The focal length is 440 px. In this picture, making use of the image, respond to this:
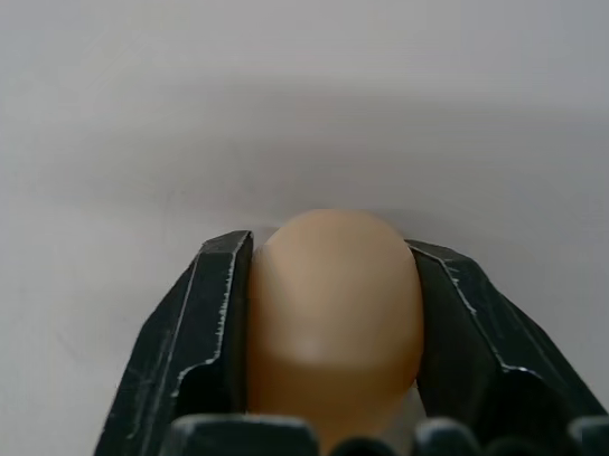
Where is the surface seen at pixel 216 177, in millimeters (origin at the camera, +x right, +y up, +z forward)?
(-24, 14, 118)

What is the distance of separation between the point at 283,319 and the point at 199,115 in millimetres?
72

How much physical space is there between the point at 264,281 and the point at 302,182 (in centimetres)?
4.5

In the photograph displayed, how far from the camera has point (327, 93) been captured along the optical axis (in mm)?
127

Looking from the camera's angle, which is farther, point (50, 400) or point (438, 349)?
point (50, 400)

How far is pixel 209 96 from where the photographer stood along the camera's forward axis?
0.409ft

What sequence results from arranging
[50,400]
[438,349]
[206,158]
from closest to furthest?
1. [438,349]
2. [50,400]
3. [206,158]

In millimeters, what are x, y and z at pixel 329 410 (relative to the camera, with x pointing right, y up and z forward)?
(4, -30, 73)

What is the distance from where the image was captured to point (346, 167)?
12.1cm

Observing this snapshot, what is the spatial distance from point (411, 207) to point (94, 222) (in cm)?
8.2

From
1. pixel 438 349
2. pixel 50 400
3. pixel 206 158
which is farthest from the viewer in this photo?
pixel 206 158

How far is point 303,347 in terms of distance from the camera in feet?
0.242

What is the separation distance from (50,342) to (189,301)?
5.8 centimetres

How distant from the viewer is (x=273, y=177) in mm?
119

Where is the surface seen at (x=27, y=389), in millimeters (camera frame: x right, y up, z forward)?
(-64, -37, 99)

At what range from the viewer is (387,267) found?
0.080 meters

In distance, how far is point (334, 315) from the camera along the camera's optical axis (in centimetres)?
7.4

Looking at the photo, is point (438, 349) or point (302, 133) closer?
point (438, 349)

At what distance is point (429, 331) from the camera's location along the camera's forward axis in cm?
7.9

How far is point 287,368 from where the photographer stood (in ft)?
0.242

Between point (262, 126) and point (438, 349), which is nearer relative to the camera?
point (438, 349)

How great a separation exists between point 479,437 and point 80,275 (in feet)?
0.308

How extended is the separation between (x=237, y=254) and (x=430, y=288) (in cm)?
3.6
